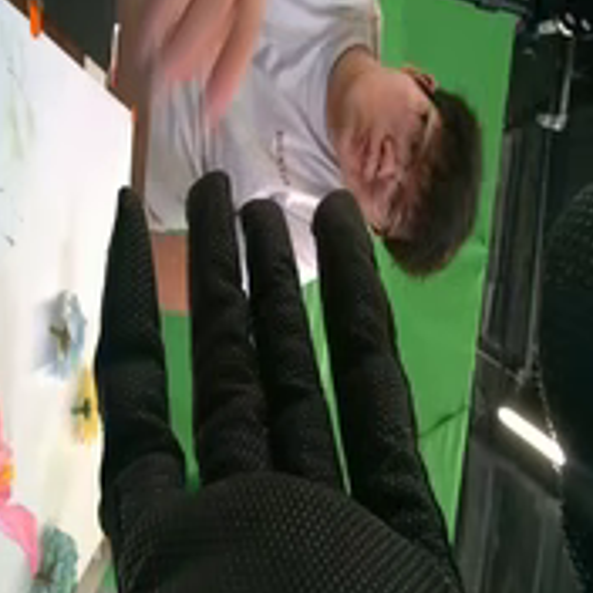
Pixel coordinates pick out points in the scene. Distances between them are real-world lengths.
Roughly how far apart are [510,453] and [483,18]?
1.84 meters

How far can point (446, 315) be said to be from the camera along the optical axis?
5.063 ft

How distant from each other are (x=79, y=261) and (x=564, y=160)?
119.48 inches

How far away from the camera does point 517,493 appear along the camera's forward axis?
253.9 cm

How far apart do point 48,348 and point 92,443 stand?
10.2 cm

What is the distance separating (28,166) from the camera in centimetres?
24.6

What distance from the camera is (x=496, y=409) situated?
2.83 meters

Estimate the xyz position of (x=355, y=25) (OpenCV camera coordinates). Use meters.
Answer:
(0.093, -0.244, 0.610)

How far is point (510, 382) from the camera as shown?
2.76 meters

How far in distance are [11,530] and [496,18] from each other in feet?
5.54

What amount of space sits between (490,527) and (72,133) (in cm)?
300.0

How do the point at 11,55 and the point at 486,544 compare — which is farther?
the point at 486,544

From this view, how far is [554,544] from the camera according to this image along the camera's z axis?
87.91 inches

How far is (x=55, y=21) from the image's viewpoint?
264 millimetres

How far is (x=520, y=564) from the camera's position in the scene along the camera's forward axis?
2419mm

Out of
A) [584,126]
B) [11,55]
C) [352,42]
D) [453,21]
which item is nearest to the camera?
[11,55]

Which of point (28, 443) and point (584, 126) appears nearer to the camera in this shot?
point (28, 443)

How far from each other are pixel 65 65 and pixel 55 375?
0.456ft

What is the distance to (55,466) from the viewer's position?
0.31 metres

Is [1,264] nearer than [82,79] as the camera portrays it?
Yes

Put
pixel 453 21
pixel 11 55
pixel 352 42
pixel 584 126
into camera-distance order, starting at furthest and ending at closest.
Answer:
1. pixel 584 126
2. pixel 453 21
3. pixel 352 42
4. pixel 11 55

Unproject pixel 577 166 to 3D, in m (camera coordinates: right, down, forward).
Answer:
(1.779, -0.464, 2.486)

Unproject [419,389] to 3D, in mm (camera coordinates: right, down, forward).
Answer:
(490, 209, 1555)
